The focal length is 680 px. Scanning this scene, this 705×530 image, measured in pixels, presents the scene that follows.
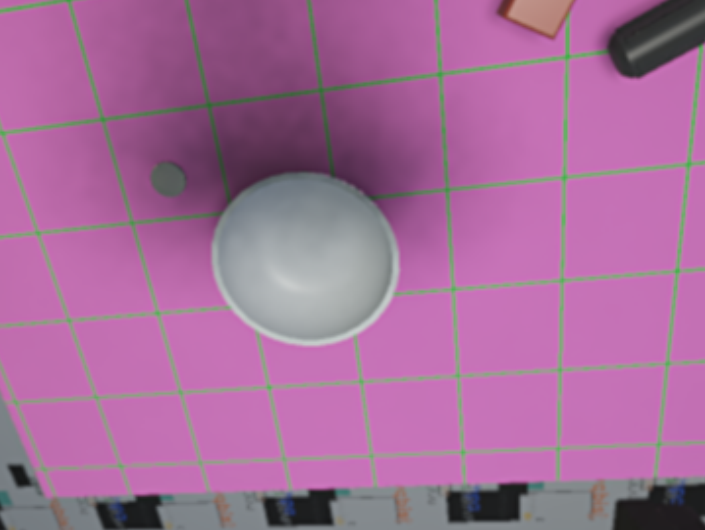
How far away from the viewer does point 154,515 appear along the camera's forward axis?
1348mm

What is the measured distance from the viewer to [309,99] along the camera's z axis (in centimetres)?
33.2

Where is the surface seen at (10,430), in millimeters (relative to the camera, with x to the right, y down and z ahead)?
(-668, 324, 1277)

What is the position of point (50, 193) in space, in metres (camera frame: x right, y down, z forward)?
(-0.163, -0.039, 0.360)

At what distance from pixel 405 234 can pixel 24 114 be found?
20.4cm

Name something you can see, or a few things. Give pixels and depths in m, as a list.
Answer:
- bowl (305,258): 0.363 m
- coin (167,179): 0.350 m
- screwdriver (680,24): 0.291 m

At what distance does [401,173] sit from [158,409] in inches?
8.34

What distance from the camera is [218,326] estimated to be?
0.388m

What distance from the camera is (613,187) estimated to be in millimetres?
342

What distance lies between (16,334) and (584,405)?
338 millimetres

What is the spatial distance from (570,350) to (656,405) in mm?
62

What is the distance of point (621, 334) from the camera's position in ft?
1.231

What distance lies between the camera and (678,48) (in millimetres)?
294

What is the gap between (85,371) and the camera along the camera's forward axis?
408 millimetres

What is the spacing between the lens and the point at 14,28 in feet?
1.066
